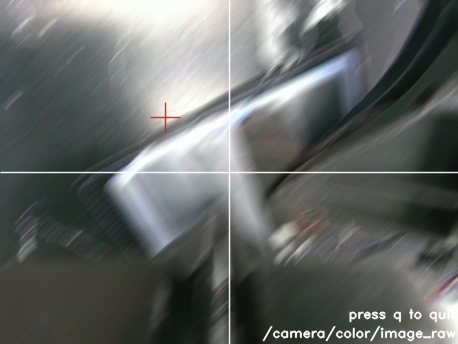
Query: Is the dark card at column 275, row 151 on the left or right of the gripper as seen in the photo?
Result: Right.
